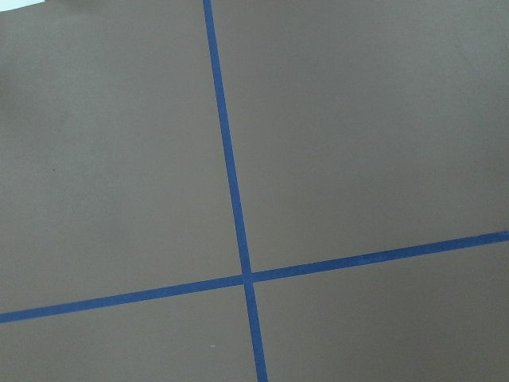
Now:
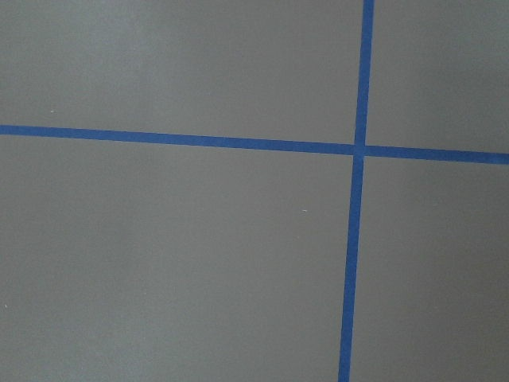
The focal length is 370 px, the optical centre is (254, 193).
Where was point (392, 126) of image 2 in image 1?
[270, 251]
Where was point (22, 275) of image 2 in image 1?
out of view
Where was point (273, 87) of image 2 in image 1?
[164, 239]
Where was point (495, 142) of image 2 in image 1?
[357, 246]
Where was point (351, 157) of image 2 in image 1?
[242, 286]
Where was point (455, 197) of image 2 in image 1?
[338, 302]
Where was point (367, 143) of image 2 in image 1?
[252, 271]
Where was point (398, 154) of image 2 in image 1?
[281, 275]
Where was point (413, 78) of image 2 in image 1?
[277, 206]
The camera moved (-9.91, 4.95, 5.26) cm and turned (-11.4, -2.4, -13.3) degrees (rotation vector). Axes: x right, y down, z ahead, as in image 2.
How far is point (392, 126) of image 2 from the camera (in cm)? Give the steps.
In image 1: (270, 251)
Lens distortion: small
With the camera's turn undone = (270, 251) rotated by (11.4, 2.4, 13.3) degrees = (280, 181)
Parallax in x = 280 - 392 = -112 px
Pixels from centre = 280 - 254 = 26 px
Depth = (focal length * move right - pixels from centre * move ahead) / parallax = (370 * (-9.91) - 26 * 5.26) / (-112) = (-3666.7 - 136.76) / (-112) = -3803.46 / (-112) = 34.0 cm
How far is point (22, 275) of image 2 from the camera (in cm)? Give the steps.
In image 1: out of view, so can't triangulate
Depth ≈ 37.6 cm
